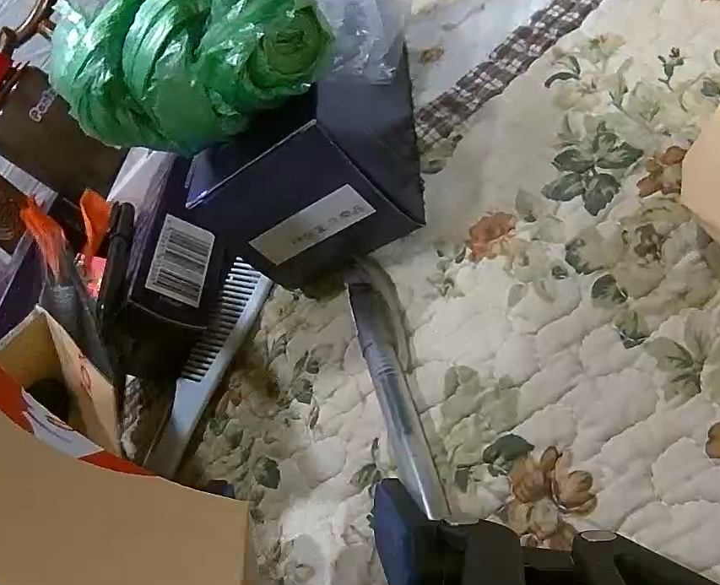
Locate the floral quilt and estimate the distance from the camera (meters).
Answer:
(584, 302), 0.158 meters

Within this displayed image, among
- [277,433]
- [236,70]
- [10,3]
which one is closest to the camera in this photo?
[236,70]

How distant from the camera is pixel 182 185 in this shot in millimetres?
281

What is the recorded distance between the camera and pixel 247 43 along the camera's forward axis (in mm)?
167

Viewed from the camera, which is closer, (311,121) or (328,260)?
(311,121)

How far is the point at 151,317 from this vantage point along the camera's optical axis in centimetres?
24.2

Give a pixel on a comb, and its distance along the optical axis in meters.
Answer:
[223, 337], 0.256 meters

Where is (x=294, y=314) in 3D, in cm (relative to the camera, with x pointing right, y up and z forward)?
(-2.5, -0.8, 24.2)

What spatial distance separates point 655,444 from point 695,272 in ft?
0.145

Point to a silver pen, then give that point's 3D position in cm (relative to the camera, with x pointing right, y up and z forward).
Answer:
(394, 378), at (1.0, -2.5, 18.1)

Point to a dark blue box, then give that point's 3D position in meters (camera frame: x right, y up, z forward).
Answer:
(332,192), at (-0.008, 0.032, 0.200)

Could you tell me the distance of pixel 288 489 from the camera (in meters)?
0.194

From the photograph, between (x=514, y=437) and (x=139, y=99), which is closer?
(x=514, y=437)

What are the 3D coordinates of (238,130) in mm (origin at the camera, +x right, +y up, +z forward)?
(-38, 53, 197)

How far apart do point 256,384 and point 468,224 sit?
0.325 ft

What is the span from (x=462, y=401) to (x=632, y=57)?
0.425 feet

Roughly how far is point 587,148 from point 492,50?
8.5cm

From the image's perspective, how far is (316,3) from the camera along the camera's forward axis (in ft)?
0.609

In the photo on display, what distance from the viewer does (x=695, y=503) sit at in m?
0.112

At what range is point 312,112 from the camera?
0.185 meters

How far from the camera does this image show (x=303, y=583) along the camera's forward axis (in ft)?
0.553
